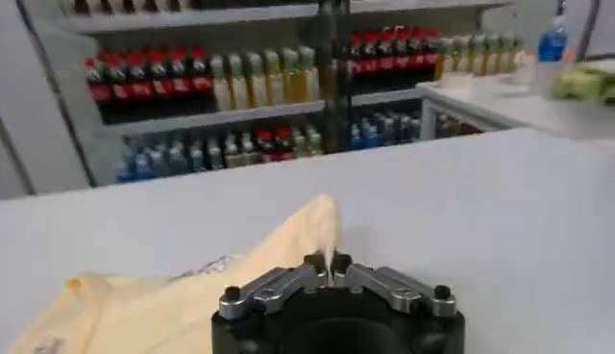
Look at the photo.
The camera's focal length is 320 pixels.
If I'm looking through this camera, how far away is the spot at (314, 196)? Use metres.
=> Approximately 0.462 metres.
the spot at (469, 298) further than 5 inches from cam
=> Yes.
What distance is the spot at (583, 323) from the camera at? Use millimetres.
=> Approximately 250 millimetres.
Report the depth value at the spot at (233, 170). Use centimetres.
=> Approximately 55.7 centimetres.
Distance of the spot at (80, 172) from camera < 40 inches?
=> No.
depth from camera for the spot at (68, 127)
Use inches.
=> Approximately 41.8 inches.
